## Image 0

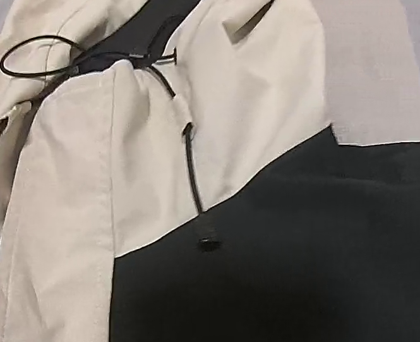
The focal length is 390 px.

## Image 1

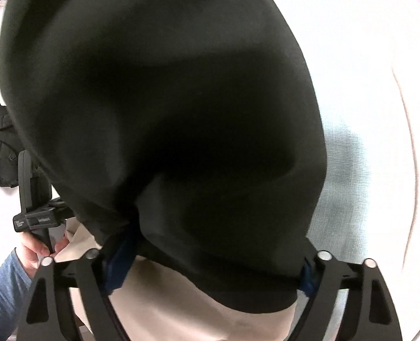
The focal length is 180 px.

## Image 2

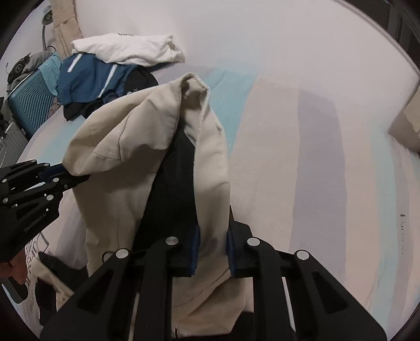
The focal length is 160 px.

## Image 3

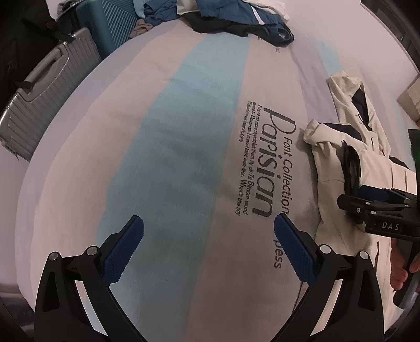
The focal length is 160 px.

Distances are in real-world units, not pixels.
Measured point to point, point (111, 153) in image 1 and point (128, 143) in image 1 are 0.4 inches apart.
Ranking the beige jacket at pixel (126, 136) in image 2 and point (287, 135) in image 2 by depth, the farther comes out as point (287, 135) in image 2.
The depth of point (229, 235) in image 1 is 3.3 inches.
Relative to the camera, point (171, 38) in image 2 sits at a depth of 16.9 inches.
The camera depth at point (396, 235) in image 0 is 5.9 inches.
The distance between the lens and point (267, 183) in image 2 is 11.6 inches.
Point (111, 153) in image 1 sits 2.9 inches from the camera.
